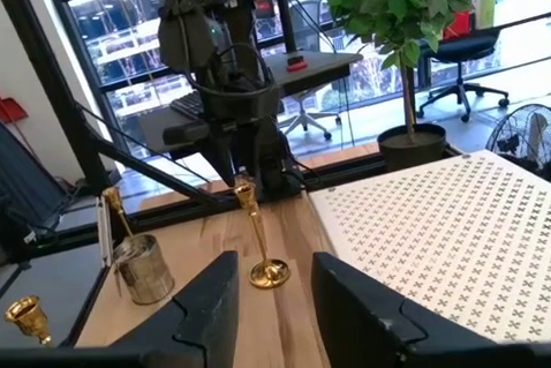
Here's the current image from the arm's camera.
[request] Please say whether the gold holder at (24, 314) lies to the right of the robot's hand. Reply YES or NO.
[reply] NO
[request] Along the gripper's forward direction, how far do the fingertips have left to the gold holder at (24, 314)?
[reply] 190mm
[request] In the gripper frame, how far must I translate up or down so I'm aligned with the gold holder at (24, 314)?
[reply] down 164mm
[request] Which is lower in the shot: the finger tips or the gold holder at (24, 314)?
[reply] the gold holder at (24, 314)
